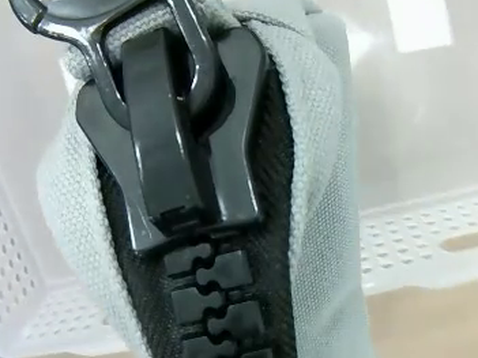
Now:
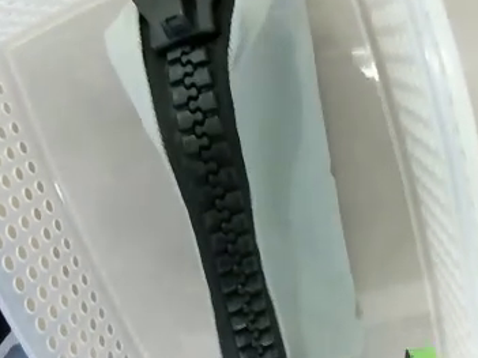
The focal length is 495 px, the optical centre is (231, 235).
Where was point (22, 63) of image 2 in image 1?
out of view
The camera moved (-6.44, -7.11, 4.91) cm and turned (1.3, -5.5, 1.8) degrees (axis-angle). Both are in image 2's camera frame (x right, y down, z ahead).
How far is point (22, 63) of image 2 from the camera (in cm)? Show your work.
In image 1: out of view, so can't triangulate
Depth by eye ≈ 24.3 cm
